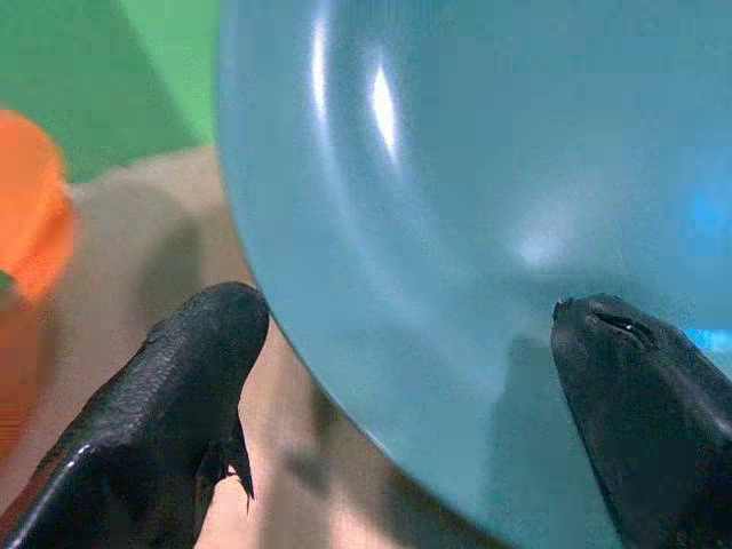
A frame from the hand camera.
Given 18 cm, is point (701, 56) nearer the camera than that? yes
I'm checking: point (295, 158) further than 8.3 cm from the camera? yes
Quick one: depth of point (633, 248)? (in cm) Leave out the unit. 10.7
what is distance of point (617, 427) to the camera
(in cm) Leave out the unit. 7.8
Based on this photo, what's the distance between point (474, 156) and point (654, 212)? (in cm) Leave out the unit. 4.4
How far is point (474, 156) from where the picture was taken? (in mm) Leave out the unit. 120
